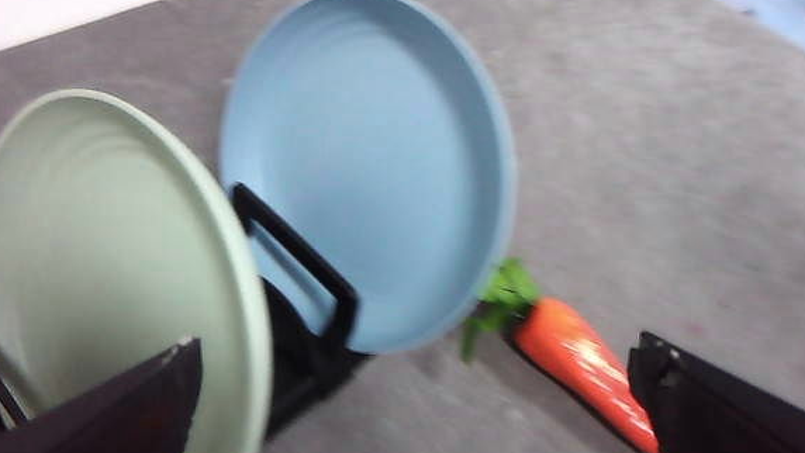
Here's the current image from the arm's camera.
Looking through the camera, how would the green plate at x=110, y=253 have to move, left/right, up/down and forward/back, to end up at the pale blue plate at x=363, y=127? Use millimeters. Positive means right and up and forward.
(+116, +72, +66)
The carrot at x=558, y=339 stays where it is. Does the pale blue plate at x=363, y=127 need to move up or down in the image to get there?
down
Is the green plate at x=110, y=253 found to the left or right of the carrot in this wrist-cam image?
left
